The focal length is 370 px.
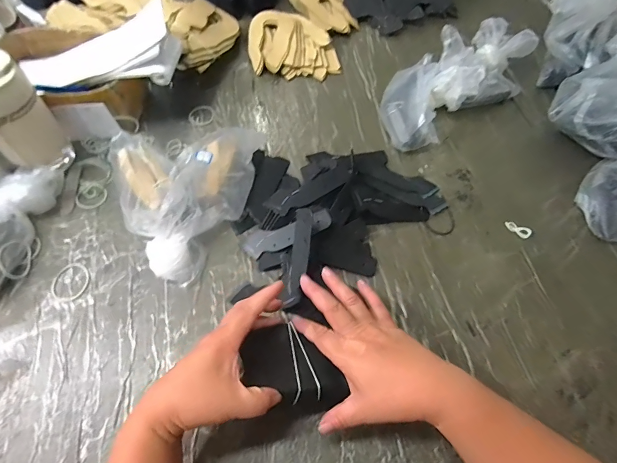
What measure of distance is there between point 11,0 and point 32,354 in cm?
70.3

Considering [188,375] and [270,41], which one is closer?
[188,375]

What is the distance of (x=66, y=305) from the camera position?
43.3cm

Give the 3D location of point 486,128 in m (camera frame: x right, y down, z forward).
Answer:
(0.290, -0.168, 0.615)

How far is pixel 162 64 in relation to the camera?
0.498 m

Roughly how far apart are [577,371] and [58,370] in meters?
0.587

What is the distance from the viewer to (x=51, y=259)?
0.463 meters

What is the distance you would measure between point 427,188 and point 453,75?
6.97 inches

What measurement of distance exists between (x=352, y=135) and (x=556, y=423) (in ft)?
1.488

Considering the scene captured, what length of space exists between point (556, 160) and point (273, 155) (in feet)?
1.441

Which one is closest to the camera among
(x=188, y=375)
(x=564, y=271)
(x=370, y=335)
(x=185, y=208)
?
(x=188, y=375)

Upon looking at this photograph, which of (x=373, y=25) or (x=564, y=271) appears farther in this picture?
(x=373, y=25)

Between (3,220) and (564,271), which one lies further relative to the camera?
(564,271)

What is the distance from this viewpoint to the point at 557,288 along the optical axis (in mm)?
482

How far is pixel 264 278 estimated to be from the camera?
468 millimetres

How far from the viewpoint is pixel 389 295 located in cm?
46.6

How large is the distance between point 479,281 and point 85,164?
573 millimetres

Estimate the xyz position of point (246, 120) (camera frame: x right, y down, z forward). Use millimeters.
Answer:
(-103, -183, 603)

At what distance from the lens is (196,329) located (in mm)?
430

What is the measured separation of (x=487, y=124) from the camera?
0.617m

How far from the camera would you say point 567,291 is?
0.479m

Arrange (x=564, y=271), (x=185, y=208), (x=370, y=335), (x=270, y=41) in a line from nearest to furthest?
(x=370, y=335) < (x=185, y=208) < (x=564, y=271) < (x=270, y=41)

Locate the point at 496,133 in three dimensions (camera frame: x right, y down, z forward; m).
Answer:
(0.305, -0.159, 0.612)
